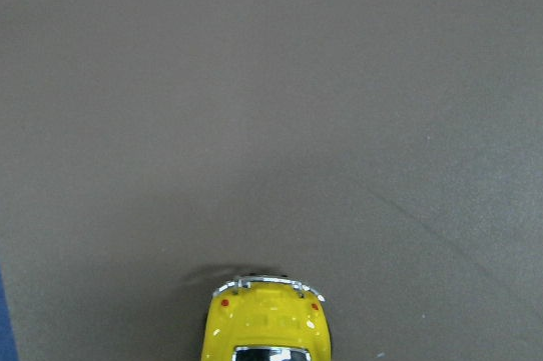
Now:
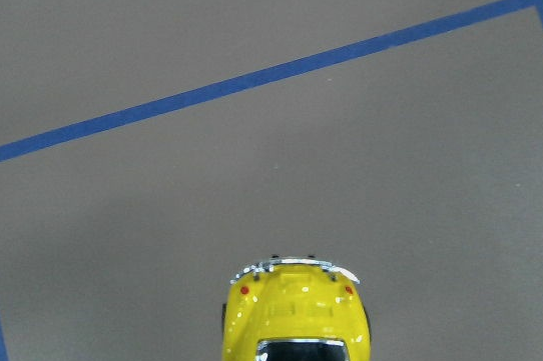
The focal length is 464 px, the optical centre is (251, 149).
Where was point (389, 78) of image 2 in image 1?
out of view
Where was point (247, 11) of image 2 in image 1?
out of view
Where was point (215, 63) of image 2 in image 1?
out of view
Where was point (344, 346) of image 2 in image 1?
moved
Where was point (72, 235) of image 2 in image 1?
[110, 25]
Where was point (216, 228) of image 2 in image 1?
[345, 43]
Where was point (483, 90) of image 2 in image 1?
out of view
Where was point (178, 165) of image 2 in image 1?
out of view
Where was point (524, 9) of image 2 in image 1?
out of view
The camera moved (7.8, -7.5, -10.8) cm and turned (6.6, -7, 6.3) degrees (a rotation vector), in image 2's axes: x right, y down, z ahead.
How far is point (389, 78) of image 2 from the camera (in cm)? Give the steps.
Match in image 1: out of view, so can't triangulate
Depth by eye ≈ 29.5 cm
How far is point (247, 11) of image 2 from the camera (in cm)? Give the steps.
Match in image 1: out of view, so can't triangulate
Depth by eye ≈ 30.2 cm
